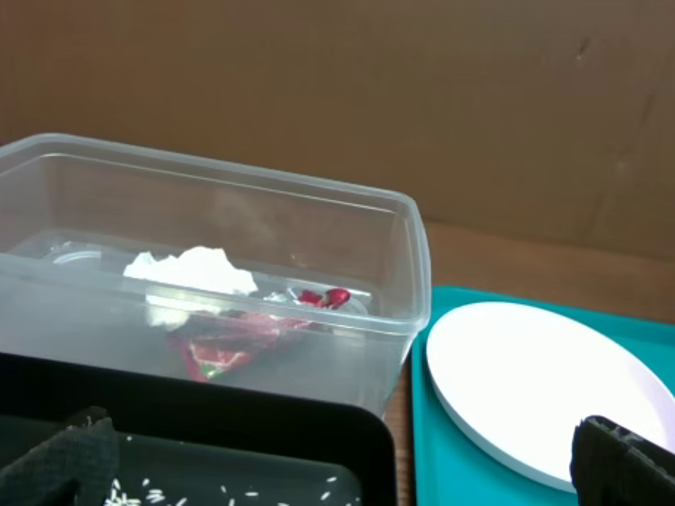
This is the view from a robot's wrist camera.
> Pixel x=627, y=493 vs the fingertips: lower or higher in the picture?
lower
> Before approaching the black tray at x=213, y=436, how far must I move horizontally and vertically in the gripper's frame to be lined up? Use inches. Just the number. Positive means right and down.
-3.0, 5.4
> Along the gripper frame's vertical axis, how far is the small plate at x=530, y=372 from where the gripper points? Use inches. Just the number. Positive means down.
6.7
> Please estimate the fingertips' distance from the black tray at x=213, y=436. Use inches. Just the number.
8.1
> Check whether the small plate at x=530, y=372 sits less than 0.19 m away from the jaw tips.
no
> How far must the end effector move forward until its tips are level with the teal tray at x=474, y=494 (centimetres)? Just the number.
12.1
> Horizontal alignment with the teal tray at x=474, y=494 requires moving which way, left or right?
right
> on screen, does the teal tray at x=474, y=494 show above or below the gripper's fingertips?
below
